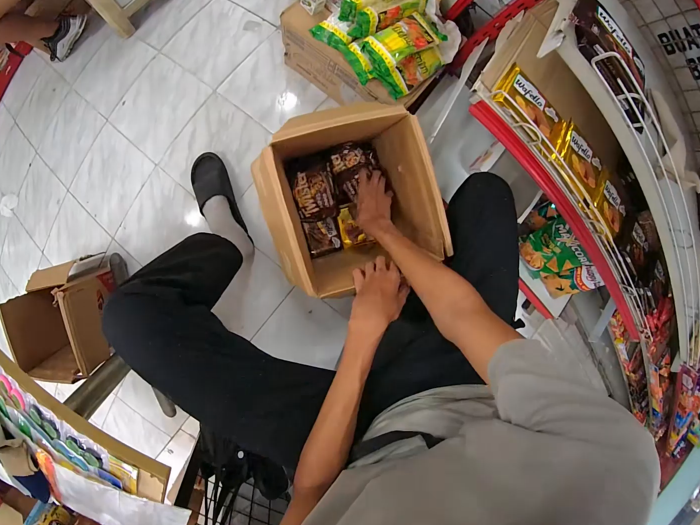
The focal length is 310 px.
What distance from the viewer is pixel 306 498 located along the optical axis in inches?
13.53

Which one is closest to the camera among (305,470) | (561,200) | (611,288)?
(305,470)

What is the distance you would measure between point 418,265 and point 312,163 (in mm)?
395

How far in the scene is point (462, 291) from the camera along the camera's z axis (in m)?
0.40

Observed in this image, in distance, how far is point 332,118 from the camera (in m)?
0.49

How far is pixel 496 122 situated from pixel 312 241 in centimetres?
57.8

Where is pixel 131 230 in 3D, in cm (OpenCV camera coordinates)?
(-73.0, -10.9, 83.9)

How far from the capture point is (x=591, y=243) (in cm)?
49.5

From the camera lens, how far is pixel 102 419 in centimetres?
93.5

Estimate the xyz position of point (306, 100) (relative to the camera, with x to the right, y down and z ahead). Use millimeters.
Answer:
(-129, -504, 854)

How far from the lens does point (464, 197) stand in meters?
0.60

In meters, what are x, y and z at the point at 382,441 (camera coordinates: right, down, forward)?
(0.054, 0.275, 0.416)

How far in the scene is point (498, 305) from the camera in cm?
51.6

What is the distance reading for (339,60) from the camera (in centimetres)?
58.9

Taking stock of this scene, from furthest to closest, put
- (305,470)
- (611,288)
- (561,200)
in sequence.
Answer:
1. (611,288)
2. (561,200)
3. (305,470)

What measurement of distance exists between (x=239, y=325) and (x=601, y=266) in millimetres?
1038

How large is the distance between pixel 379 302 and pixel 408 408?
18.7cm

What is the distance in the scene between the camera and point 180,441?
1.02 m

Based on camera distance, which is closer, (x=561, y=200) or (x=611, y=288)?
(x=561, y=200)

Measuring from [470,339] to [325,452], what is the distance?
264mm

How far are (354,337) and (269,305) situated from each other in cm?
58.3

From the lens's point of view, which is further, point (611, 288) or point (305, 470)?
point (611, 288)
